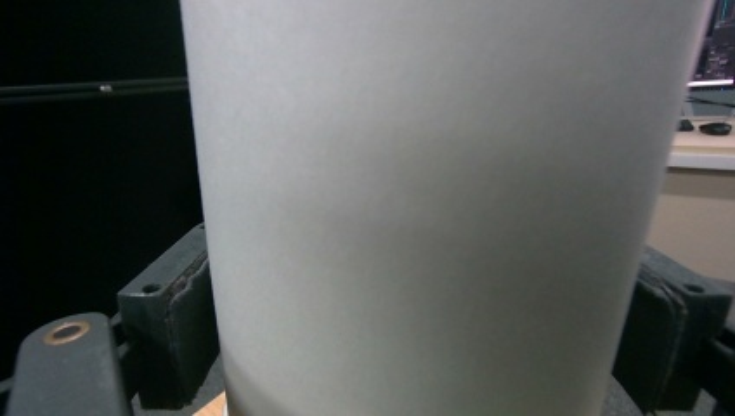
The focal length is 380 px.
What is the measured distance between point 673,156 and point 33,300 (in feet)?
6.00

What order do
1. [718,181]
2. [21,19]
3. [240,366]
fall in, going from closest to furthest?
[240,366] < [21,19] < [718,181]

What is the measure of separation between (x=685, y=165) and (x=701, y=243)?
0.25 metres

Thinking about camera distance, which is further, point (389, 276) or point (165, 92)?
point (165, 92)

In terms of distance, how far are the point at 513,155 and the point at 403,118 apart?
1.4cm

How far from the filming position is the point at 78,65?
100.4cm

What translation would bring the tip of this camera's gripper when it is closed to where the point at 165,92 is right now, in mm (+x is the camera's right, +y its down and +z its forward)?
(-640, -375, 1065)

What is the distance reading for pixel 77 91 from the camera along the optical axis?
1002 millimetres

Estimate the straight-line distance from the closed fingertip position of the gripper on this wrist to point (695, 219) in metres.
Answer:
1.38

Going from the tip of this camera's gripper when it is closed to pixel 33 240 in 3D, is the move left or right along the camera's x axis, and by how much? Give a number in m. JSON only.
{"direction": "left", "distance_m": 0.892}

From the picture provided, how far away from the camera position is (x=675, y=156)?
107.3cm

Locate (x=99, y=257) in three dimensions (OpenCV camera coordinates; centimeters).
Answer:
(-79.3, 14.4, 111.2)

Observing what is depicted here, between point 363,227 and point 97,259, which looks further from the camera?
point 97,259

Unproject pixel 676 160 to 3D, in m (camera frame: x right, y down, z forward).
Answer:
(0.892, -0.140, 1.070)

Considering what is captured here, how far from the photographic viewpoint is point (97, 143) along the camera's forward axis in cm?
106.3

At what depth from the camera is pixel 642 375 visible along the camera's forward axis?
0.07 m

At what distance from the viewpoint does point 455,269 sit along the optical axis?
0.05 metres

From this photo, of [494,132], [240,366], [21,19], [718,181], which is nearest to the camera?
[494,132]

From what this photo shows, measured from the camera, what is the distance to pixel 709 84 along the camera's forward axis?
1419 mm

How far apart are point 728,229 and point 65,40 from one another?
74.20 inches

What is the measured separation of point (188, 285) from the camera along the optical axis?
0.07m

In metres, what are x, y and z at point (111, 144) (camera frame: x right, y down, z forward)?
(-0.742, -0.188, 1.091)

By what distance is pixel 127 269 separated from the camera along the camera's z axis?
1.17m

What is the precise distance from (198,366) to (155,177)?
130.0 centimetres

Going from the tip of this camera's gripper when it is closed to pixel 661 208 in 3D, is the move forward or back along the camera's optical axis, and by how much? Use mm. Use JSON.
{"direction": "forward", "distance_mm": 1036}

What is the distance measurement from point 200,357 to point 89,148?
1.25 meters
